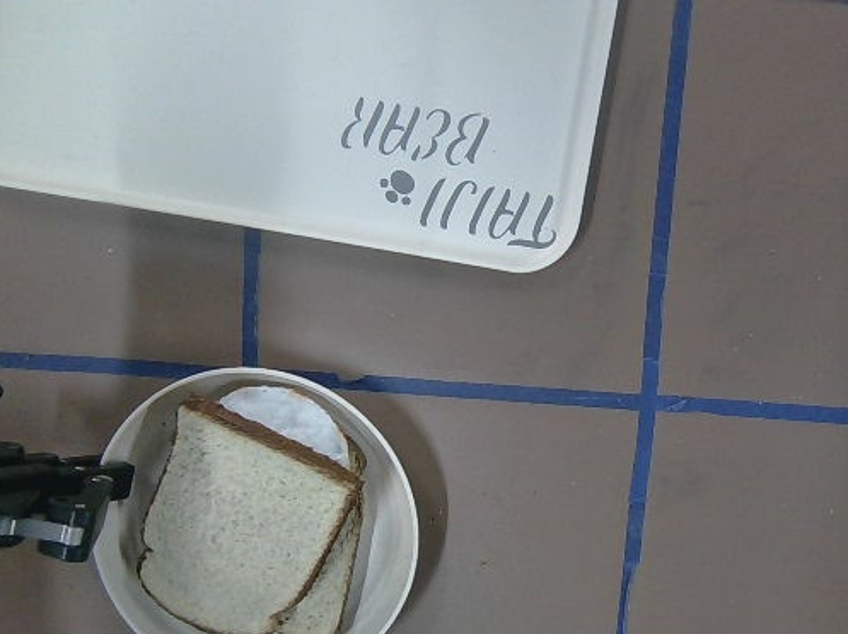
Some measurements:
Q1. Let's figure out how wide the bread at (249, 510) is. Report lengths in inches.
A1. Somewhere near 4.2 inches.

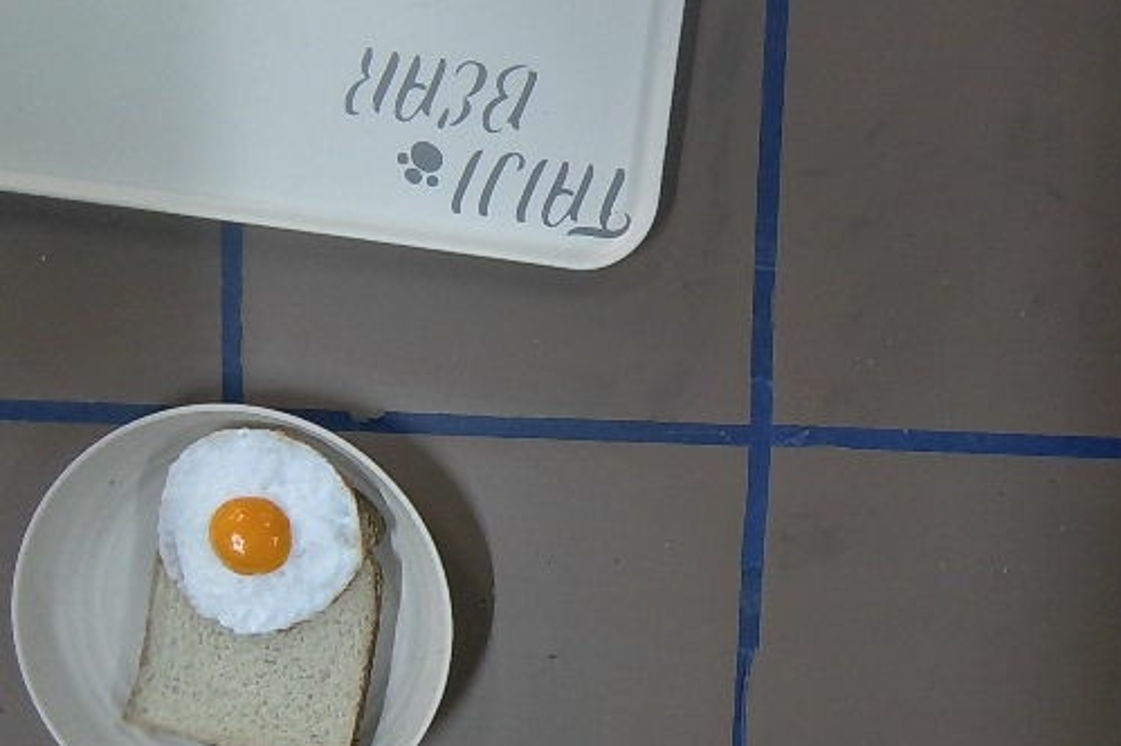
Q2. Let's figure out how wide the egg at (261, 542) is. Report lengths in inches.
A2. Somewhere near 3.7 inches.

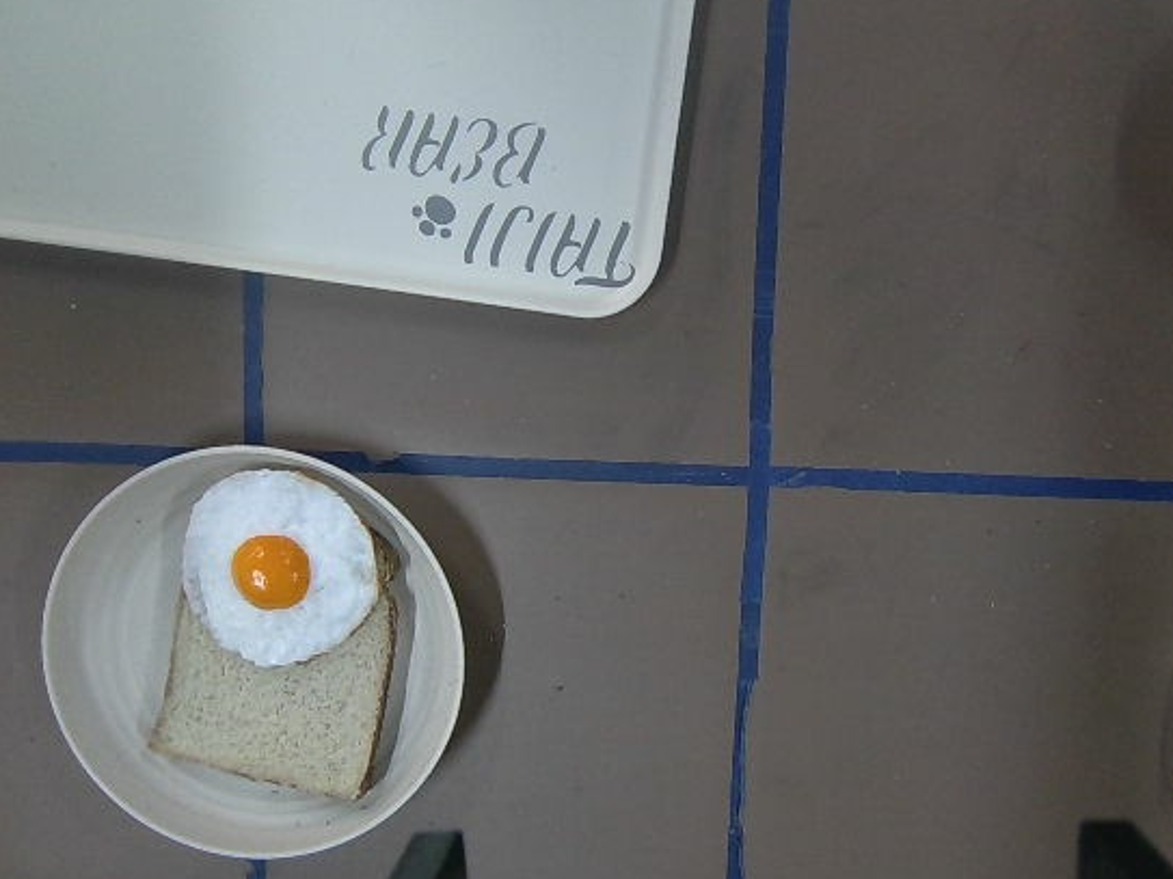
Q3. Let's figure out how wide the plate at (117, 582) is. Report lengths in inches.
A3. Somewhere near 7.8 inches.

